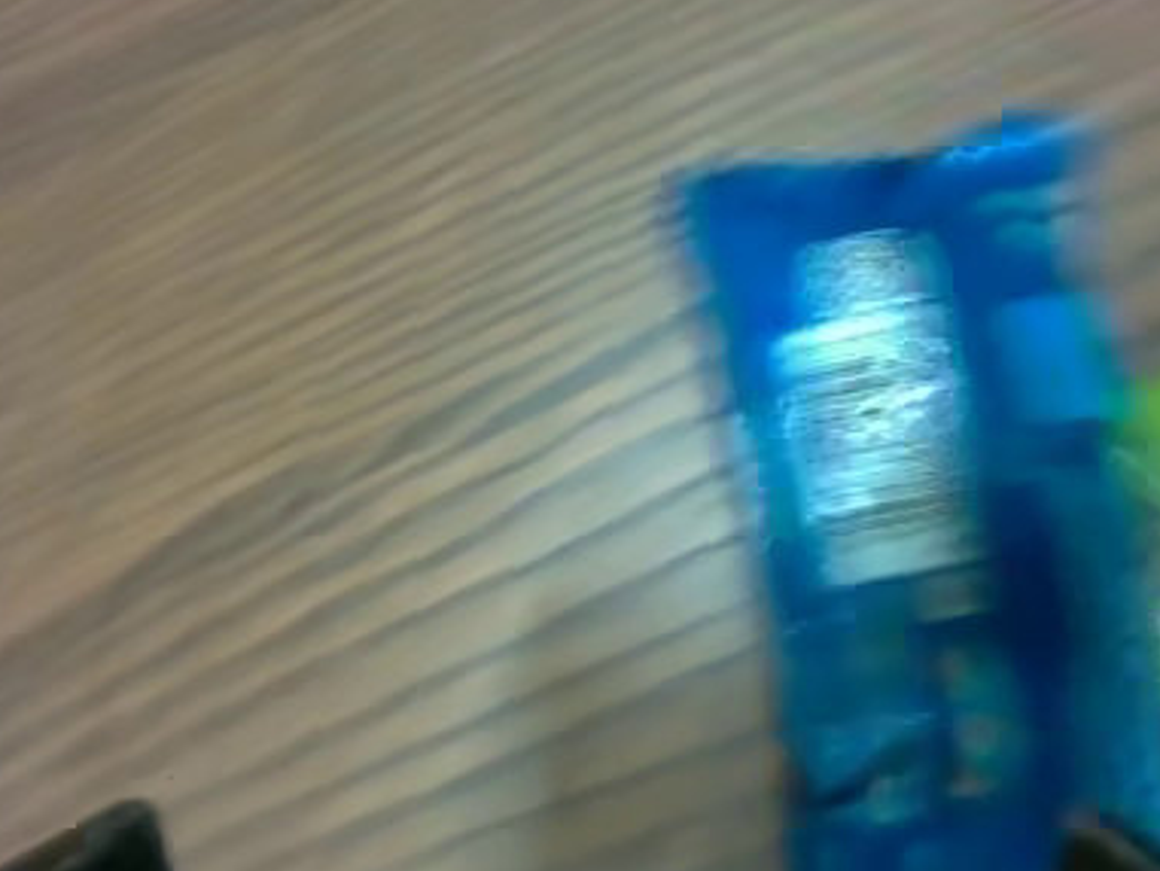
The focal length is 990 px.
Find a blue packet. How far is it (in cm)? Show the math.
Position in the image: (927, 388)
Edges: (774, 623), (1138, 565)
Apparent size = √((1138 − 774)² + (623 − 565)²) = 369 px
Actual size ≈ 4.7 cm
Depth = focal length × actual size / apparent size = 990 × 4.7 / 369 = 12.6 cm
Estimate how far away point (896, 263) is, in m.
0.134
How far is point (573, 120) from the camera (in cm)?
17.3
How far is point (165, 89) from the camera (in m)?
0.193
